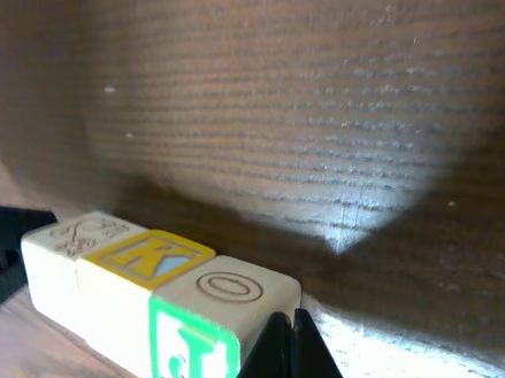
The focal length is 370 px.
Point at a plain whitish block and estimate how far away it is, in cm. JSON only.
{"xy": [53, 245], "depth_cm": 11.5}
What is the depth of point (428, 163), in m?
0.082
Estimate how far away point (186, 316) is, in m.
0.089
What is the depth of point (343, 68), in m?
0.087
